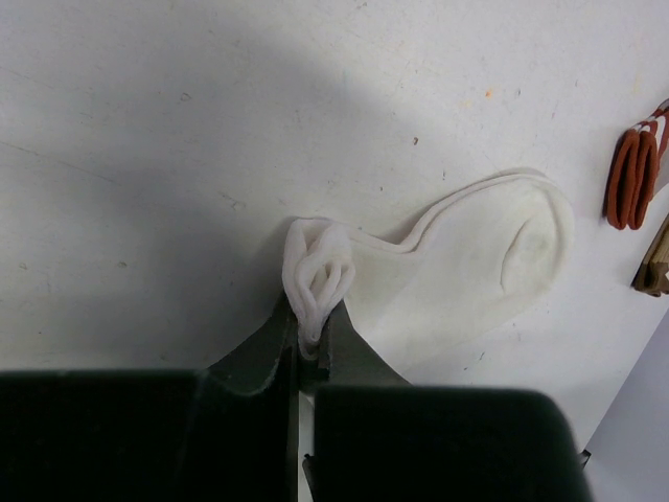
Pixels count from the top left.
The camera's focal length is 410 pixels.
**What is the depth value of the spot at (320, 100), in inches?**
5.0

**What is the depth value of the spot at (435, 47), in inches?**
5.7

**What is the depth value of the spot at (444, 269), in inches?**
7.9

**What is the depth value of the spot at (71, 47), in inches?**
3.5

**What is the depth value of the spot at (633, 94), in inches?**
9.8

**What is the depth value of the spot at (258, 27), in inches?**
4.3

